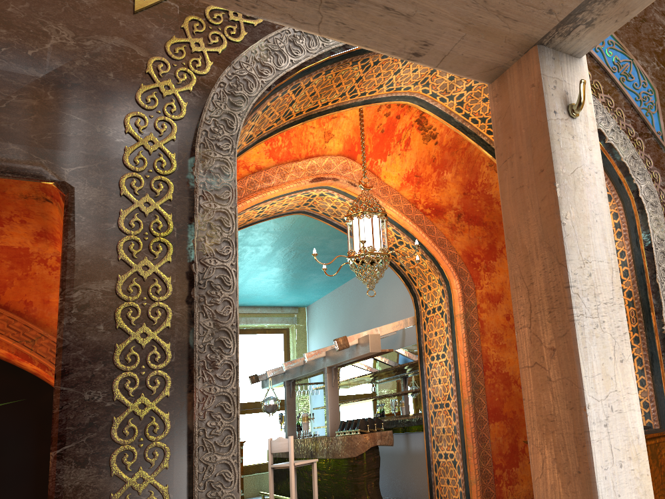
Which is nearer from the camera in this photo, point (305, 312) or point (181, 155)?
point (181, 155)

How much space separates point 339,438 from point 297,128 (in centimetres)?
439

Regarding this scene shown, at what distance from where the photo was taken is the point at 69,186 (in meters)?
3.20

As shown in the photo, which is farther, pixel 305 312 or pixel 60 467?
pixel 305 312

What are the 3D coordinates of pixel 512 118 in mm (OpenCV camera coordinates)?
(548, -414, 1728)

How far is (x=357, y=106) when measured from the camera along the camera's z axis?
534 centimetres

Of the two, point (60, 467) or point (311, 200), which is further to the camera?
point (311, 200)

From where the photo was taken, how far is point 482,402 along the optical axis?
7306mm

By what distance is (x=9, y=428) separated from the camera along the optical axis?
20.8 ft

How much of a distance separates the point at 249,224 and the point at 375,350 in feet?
7.84

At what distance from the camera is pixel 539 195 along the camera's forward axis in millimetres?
1575

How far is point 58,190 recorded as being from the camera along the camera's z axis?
10.5ft

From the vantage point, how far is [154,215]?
10.8 ft

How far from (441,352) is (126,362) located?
551 cm

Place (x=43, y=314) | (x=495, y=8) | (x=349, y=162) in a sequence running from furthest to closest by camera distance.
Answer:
1. (x=349, y=162)
2. (x=43, y=314)
3. (x=495, y=8)

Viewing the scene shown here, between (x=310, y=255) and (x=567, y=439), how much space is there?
9355 millimetres

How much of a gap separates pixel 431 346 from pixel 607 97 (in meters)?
4.34

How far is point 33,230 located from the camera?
3.84 meters

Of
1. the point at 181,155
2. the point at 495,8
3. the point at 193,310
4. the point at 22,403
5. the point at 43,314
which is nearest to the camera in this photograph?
the point at 495,8

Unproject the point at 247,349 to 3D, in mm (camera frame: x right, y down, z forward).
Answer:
(-1951, 2438, 14512)

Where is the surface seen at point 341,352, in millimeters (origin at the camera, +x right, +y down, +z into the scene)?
(165, 1578, 8867)

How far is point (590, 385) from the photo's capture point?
53.5 inches

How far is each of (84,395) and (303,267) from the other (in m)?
8.53
